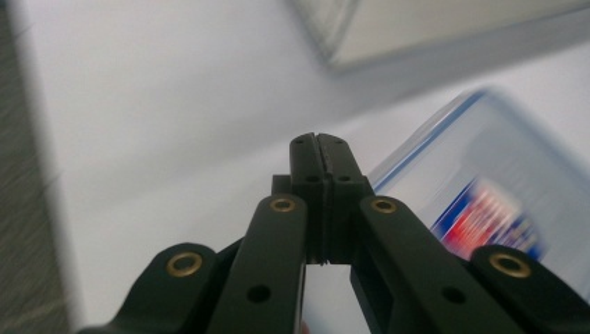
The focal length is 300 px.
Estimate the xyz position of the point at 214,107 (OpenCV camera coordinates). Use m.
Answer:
(-0.061, -0.045, 0.231)

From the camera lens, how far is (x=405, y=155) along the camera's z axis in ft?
0.813

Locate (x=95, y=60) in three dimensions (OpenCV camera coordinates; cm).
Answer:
(-15.0, -8.0, 22.5)

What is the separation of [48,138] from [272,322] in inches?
8.92

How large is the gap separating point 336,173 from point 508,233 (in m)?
0.224

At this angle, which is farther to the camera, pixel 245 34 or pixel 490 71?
pixel 490 71

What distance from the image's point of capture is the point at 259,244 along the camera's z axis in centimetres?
6.5

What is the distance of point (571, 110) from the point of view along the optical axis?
0.996 feet

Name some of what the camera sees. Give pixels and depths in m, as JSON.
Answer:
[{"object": "basket", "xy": [432, 35], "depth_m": 0.287}, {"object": "box", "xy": [487, 202], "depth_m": 0.246}]

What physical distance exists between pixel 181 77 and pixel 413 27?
0.216m

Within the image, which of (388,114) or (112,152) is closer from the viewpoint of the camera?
(112,152)

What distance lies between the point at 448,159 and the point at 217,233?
196mm

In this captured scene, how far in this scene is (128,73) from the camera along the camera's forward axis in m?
0.227

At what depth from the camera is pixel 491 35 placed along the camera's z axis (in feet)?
1.052

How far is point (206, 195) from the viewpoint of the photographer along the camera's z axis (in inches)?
8.12

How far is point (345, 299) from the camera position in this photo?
0.198m

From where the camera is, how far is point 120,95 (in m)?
0.219

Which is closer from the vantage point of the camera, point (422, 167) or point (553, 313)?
point (553, 313)
